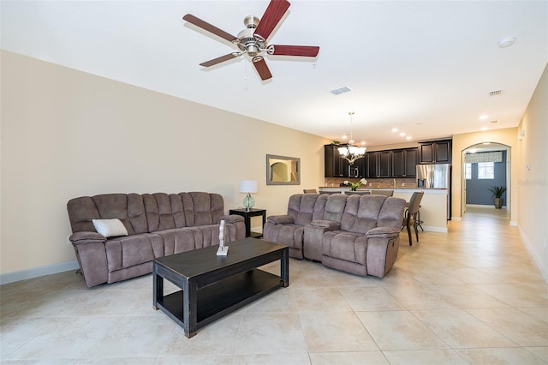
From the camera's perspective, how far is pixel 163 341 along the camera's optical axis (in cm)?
184

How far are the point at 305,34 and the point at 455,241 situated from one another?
16.5 feet

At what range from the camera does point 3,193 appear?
2887mm

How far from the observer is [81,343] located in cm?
182

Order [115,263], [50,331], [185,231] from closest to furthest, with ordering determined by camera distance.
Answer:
[50,331] < [115,263] < [185,231]

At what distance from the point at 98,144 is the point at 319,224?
3487 mm

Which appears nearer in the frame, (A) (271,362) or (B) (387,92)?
(A) (271,362)

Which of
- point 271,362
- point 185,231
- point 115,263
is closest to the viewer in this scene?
point 271,362

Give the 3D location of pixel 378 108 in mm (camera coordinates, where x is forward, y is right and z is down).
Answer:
(4949, 2142, -1512)

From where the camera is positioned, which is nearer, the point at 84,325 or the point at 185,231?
the point at 84,325

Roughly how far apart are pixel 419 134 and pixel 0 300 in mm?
9313

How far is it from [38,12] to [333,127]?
5894 mm

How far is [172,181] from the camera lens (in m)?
4.43

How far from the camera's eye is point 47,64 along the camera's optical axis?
125 inches

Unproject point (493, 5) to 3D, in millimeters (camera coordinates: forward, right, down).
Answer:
(2086, 1890, -1522)

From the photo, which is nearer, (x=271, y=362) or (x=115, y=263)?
(x=271, y=362)

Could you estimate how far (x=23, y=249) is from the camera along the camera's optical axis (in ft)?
9.85

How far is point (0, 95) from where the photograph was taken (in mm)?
2867

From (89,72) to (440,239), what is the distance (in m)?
6.95

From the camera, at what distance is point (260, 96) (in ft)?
14.3

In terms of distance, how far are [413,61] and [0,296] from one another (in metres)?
5.36

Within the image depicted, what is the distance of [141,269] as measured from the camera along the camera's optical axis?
3.05 meters

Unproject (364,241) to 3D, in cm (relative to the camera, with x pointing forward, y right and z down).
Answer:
(309, 115, 75)
